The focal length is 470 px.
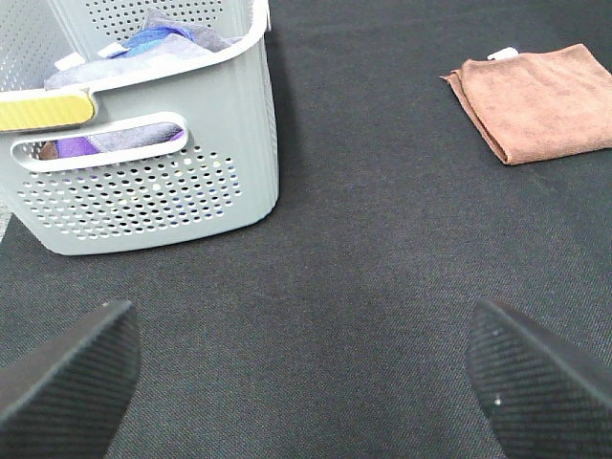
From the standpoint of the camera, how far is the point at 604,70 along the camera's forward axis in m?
0.53

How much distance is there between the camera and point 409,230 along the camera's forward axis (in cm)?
42.0

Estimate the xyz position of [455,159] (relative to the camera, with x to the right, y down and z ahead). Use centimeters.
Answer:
(15.1, -4.9, 47.3)

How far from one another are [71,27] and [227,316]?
1.310ft

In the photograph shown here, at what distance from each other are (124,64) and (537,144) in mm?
414

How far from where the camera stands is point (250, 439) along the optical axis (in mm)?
323

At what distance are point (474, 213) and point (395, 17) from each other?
0.35 metres

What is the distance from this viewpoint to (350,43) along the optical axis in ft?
2.04

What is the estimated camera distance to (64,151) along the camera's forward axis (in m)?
0.41

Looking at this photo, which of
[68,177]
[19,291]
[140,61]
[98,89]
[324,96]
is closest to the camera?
[98,89]

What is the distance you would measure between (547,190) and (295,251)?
0.785ft

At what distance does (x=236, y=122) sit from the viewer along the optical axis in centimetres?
33.3

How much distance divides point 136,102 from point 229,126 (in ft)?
0.21

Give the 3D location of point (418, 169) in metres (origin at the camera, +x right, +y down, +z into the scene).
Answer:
(0.113, -0.038, 0.467)

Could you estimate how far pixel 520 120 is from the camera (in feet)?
1.58

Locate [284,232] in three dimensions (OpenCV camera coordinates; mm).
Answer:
(-18, 22, 430)

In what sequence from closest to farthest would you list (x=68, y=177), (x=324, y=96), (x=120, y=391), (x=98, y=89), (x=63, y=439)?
(x=63, y=439) → (x=120, y=391) → (x=98, y=89) → (x=68, y=177) → (x=324, y=96)

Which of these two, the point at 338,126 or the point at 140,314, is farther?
the point at 338,126

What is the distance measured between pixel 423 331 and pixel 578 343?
10.9cm

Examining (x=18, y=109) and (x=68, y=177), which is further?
(x=68, y=177)

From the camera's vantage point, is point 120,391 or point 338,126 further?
point 338,126

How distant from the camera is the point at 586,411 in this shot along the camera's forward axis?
76 mm

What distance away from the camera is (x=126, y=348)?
10.4cm
